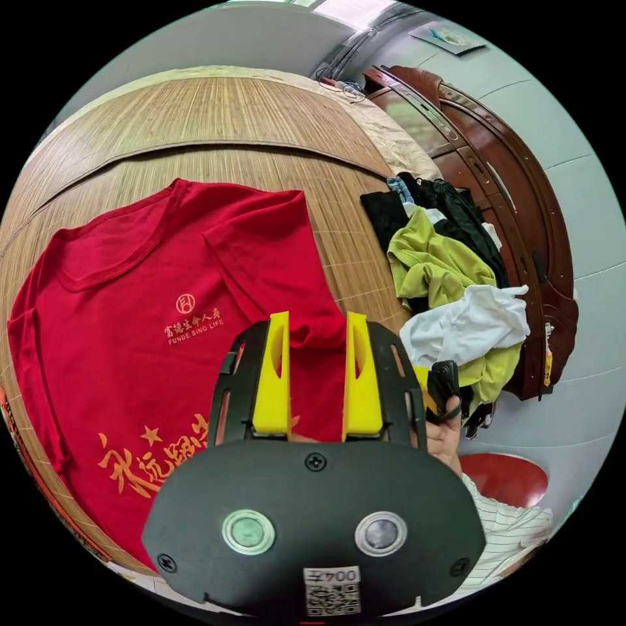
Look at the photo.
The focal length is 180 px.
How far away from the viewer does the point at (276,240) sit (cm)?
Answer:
27.3 centimetres
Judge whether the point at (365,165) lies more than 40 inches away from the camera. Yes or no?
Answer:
no
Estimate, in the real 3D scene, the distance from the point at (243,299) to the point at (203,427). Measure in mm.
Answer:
185 millimetres
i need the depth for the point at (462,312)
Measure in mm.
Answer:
360 millimetres
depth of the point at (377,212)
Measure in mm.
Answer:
410 millimetres
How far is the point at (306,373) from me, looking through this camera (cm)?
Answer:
27.3 centimetres
